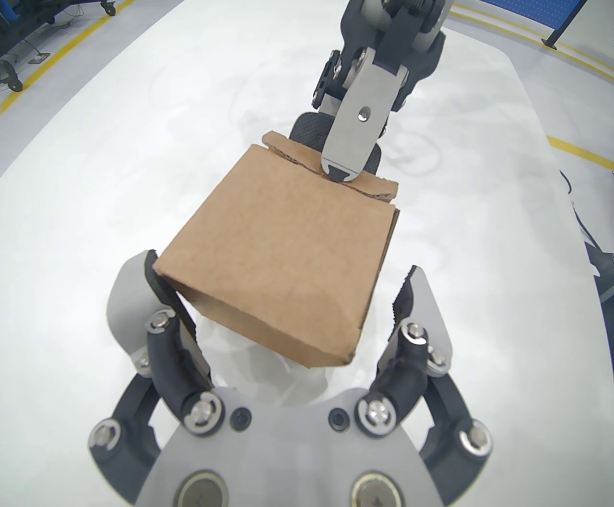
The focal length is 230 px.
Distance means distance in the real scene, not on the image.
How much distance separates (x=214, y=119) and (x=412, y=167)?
0.705 feet

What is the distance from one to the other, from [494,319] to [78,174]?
1.250 ft

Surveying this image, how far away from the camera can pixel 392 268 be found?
0.622ft

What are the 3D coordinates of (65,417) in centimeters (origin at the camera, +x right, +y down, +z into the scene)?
(-13.8, 9.7, 12.5)

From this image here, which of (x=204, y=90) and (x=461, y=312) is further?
(x=204, y=90)

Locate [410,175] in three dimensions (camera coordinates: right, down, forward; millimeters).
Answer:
(121, -85, 235)

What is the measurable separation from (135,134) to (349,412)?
0.936ft

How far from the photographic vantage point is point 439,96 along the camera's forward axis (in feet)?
0.991

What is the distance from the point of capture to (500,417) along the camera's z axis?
0.490ft

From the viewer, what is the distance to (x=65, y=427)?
0.403 ft

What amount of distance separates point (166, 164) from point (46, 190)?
10.6 cm

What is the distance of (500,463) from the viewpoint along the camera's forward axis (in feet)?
0.448

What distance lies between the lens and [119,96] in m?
0.240

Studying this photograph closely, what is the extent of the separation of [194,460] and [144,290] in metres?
0.058

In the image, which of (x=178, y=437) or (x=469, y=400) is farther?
(x=469, y=400)

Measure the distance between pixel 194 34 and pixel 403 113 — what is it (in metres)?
0.309

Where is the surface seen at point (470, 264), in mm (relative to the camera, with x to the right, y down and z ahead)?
(157, 6, 199)

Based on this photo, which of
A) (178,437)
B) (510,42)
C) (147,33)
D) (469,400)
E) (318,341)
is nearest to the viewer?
(178,437)

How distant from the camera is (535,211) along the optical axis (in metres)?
0.235

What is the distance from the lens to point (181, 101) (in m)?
0.244

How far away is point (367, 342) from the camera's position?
0.535ft

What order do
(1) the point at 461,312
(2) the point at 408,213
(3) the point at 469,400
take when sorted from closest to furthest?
1. (3) the point at 469,400
2. (1) the point at 461,312
3. (2) the point at 408,213
